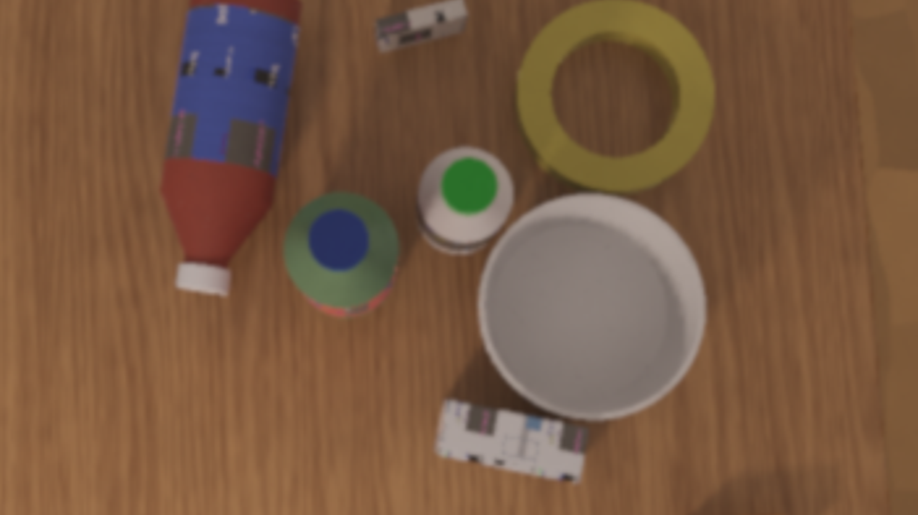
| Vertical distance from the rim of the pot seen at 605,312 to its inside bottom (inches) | 2.0 |
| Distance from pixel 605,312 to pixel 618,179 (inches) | 3.1 |
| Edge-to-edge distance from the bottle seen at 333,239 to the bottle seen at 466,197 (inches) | 0.8 |
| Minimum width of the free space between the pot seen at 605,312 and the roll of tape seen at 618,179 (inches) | 0.5 |
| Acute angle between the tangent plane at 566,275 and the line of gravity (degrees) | 90 |
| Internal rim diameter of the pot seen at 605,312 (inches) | 4.7 |
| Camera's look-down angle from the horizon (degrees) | 84 |
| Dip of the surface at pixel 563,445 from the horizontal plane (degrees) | 0 |
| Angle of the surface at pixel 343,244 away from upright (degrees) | 90 |
